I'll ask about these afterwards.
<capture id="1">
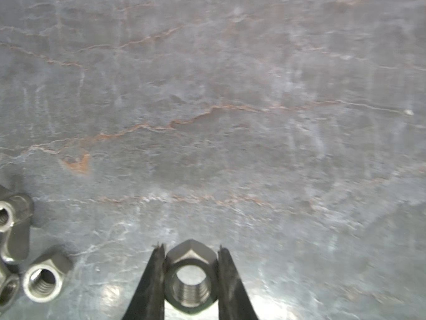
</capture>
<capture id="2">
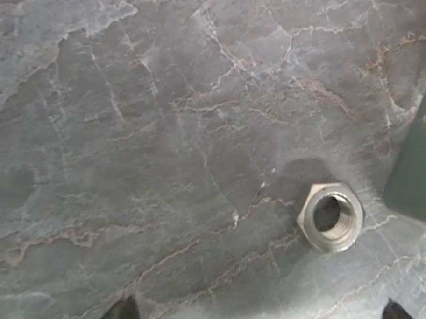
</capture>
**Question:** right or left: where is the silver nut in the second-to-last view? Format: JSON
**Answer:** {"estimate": "left"}

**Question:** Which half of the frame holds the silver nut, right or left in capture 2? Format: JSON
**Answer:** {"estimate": "right"}

